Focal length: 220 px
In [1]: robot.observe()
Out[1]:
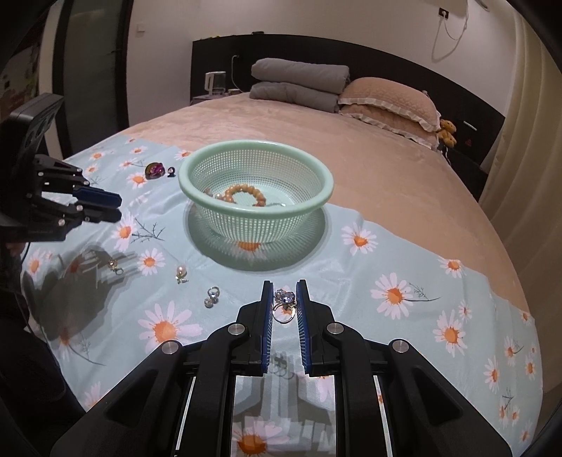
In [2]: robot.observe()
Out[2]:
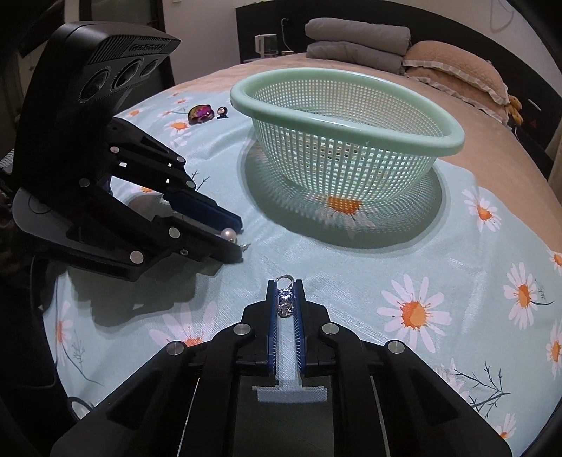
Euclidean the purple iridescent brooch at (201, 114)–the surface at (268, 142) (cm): 23
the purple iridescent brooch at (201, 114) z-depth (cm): 29
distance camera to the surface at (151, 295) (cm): 12
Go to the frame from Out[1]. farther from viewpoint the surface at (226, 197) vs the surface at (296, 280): surface at (226, 197)
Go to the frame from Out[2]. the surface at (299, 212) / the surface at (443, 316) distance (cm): 13
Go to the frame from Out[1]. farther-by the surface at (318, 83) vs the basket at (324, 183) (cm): 81
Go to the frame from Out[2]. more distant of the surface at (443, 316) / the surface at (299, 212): surface at (299, 212)
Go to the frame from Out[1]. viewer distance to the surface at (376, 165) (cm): 54
